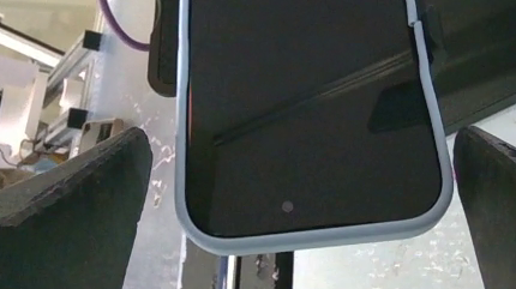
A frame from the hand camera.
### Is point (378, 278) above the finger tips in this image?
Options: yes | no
no

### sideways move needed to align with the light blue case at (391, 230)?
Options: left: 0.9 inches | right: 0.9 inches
right: 0.9 inches

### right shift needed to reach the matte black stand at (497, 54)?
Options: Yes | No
Yes

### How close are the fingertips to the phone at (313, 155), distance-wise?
0.4 inches

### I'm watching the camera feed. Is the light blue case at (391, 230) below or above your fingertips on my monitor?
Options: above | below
below

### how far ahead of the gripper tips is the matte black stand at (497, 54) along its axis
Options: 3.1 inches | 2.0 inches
2.0 inches

